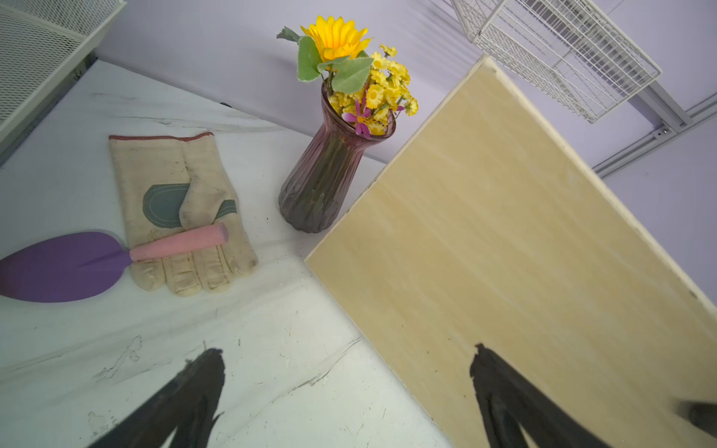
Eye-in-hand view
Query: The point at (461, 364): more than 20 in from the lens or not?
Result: nope
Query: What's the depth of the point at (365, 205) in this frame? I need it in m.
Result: 0.250 m
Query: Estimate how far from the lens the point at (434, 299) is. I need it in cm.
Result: 25.2 cm
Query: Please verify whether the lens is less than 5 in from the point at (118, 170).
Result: nope
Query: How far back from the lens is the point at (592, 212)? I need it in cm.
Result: 15.6 cm
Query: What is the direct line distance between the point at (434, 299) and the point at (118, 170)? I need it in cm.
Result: 42.5 cm
